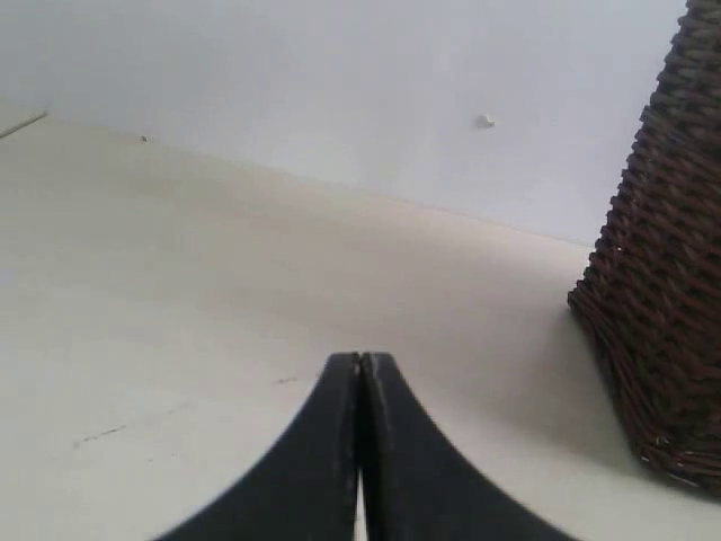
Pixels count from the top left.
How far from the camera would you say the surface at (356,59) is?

It's 61.9 centimetres away.

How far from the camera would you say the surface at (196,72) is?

It's 64.0 centimetres away.

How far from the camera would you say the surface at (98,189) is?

It's 55.1 centimetres away.

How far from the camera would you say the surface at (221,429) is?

It's 33.7 centimetres away.

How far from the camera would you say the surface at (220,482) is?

It's 30.7 centimetres away.

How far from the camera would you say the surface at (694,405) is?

It's 35.5 centimetres away.

